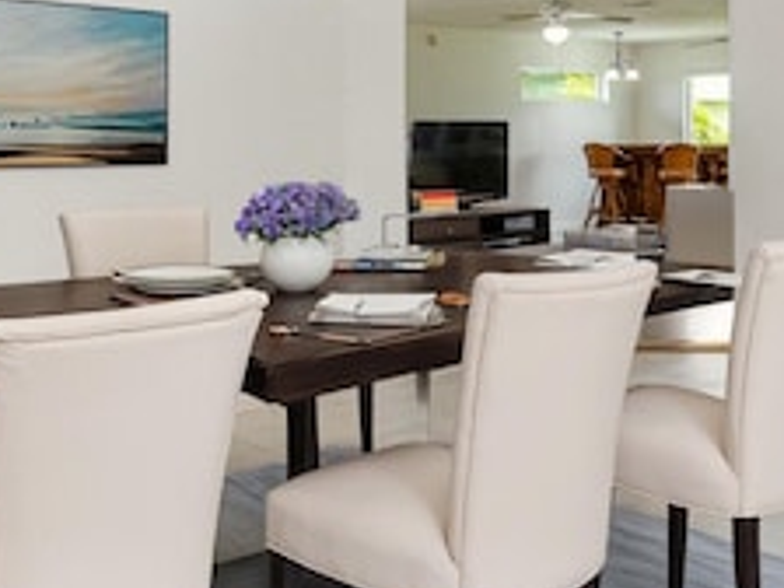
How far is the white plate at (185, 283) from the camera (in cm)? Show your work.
Edges: (113, 281), (242, 281)
Physical size ≈ 30.6 cm
Size in pixels = 242 − 113 = 129 px
Focal length ≈ 1110 px
Depth = focal length × physical size ÷ size in pixels = 1110 × 30.6 ÷ 129 = 263.3 cm
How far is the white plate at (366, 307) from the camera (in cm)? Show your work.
Edges: (310, 311), (441, 311)
Physical size ≈ 27.0 cm
Size in pixels = 441 − 310 = 131 px
Depth = focal length × physical size ÷ size in pixels = 1110 × 27.0 ÷ 131 = 228.8 cm
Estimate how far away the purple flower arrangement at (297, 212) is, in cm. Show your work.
Edges: (234, 222), (360, 210)
Physical size ≈ 29.7 cm
Size in pixels = √((360 − 234)² + (222 − 210)²) = 127 px
Depth = focal length × physical size ÷ size in pixels = 1110 × 29.7 ÷ 127 = 259.6 cm
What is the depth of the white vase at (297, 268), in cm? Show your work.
Edges: (258, 264), (334, 264)
Physical size ≈ 17.8 cm
Size in pixels = 334 − 258 = 76 px
Depth = focal length × physical size ÷ size in pixels = 1110 × 17.8 ÷ 76 = 260.0 cm
